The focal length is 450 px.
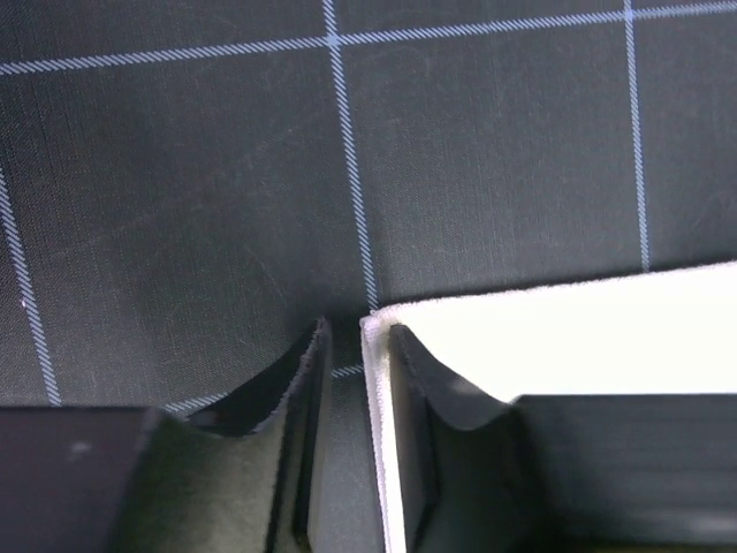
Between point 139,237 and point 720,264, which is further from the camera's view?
point 720,264

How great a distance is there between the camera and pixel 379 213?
0.500 feet

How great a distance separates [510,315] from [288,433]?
11.2cm

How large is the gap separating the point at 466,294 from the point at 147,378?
0.362 ft

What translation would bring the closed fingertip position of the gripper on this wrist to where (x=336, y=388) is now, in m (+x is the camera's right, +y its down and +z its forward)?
(-0.008, 0.020, 0.007)

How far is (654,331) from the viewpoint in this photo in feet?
0.579

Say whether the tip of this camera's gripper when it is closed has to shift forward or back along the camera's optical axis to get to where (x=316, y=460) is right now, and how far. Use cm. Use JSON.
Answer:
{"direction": "back", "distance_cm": 4.0}

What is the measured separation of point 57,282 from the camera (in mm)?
136

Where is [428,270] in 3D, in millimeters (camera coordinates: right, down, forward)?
(21, -3, 158)

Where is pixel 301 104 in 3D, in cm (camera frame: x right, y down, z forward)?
(-2.2, -5.6, 14.4)

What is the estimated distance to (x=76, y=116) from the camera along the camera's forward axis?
0.433 ft

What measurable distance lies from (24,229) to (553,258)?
17.4cm

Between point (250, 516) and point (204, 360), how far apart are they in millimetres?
96

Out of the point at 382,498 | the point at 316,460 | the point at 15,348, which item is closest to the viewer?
the point at 316,460

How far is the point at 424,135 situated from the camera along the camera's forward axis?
152 mm

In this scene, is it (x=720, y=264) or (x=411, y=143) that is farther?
(x=720, y=264)

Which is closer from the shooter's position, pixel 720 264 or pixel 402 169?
pixel 402 169

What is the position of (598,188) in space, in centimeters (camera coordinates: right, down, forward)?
(8.5, -3.4, 16.7)

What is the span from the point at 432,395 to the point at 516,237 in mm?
96

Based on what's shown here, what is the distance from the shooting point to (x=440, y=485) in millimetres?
60

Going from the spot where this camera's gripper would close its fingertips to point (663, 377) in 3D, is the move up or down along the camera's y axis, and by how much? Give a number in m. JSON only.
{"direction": "down", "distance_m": 0.021}

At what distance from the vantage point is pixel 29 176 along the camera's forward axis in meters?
0.131

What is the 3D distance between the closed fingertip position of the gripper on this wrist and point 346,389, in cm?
2.2

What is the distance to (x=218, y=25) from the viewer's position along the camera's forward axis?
137 millimetres

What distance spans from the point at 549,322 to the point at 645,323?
0.138 ft

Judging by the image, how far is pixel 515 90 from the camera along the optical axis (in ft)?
0.514

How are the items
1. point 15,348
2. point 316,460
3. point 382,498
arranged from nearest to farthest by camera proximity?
point 316,460 → point 15,348 → point 382,498
